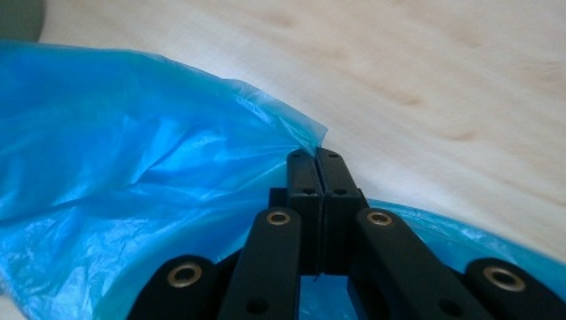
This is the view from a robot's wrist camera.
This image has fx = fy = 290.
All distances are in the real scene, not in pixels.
Question: Based on this photo, what's the distance between the spot at pixel column 272, row 147 and the spot at pixel column 83, row 196? Roughly is fine. Write numbers in words.
Answer: three inches

Question: depth of the spot at pixel column 32, row 204
Roughly is fine. Write numbers in words.
Answer: four inches

Question: Range to the spot at pixel column 272, row 147? Roughly is fine. Write numbers in words.
Answer: five inches

